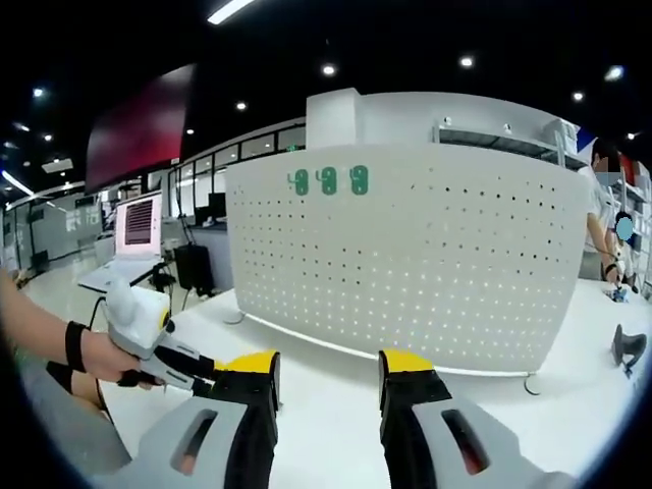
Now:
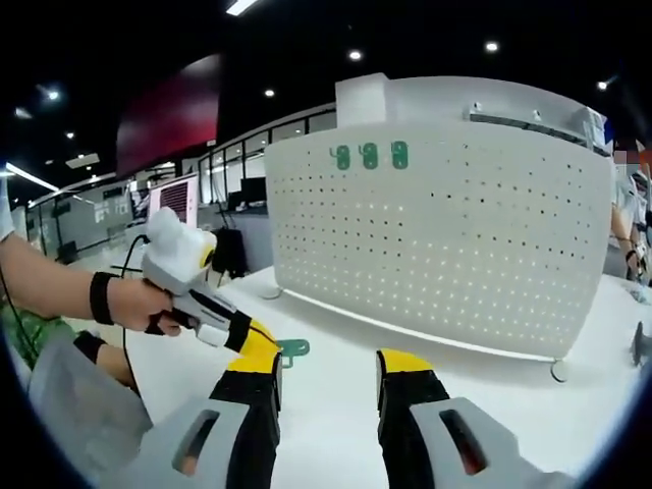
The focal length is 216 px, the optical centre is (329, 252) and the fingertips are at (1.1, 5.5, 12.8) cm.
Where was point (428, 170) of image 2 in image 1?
[390, 195]
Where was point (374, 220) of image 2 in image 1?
[333, 247]
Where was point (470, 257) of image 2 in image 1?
[433, 282]
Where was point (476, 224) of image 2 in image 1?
[440, 246]
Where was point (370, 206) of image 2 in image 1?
[328, 233]
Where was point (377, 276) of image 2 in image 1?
[337, 303]
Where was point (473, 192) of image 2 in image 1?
[438, 214]
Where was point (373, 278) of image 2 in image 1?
[333, 305]
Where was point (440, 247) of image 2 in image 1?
[401, 273]
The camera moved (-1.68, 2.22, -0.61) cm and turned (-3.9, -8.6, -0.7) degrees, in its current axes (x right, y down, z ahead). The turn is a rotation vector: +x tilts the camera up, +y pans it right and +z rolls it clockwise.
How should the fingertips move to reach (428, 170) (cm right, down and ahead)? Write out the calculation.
In image 1: (390, 195)
Lens distortion: too large to triangulate
Depth by eye ≈ 27.8 cm
Right of the camera ≈ 14.6 cm
Down from the camera ≈ -12.1 cm
From the fingertips = (right, down, depth) - fingertips = (14.6, -12.1, 27.8) - (1.1, 5.5, 12.8) = (13.5, -17.6, 15.0) cm
Between the fingers? no
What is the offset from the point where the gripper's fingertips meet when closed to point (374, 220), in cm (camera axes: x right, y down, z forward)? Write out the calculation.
In image 1: (333, 247)
Lens distortion: too large to triangulate
Depth by eye ≈ 35.4 cm
Right of the camera ≈ 7.6 cm
Down from the camera ≈ -5.3 cm
From the fingertips = (right, down, depth) - fingertips = (7.6, -5.3, 35.4) - (1.1, 5.5, 12.8) = (6.5, -10.8, 22.6) cm
Between the fingers? no
